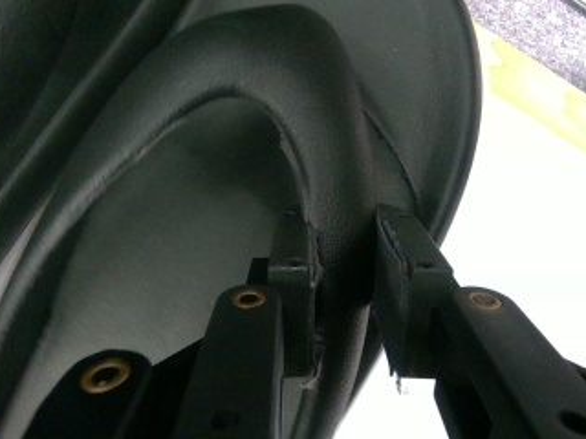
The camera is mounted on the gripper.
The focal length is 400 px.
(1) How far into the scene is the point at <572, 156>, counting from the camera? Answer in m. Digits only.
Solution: 0.329
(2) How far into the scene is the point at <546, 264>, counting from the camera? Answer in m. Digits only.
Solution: 0.329
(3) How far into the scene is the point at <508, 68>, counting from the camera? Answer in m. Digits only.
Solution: 0.335
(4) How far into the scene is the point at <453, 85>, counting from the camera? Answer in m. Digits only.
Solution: 0.156
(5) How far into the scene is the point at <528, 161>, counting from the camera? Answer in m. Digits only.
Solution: 0.328
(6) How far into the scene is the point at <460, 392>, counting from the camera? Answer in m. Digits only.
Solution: 0.067
